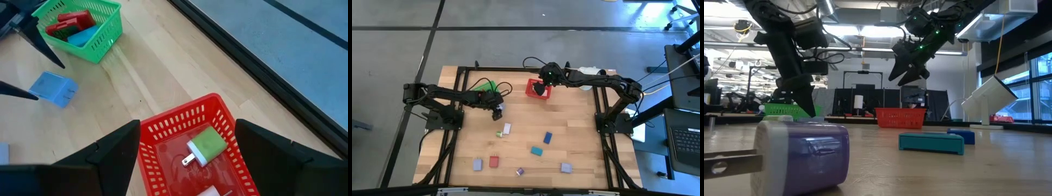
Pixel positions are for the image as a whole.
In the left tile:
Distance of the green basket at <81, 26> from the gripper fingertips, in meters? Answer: 0.344 m
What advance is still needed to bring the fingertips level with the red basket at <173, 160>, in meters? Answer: 0.096 m
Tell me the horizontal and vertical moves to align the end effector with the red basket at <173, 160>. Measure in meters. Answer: Left 0.011 m; down 0.106 m
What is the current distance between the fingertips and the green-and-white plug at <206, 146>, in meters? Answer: 0.111 m
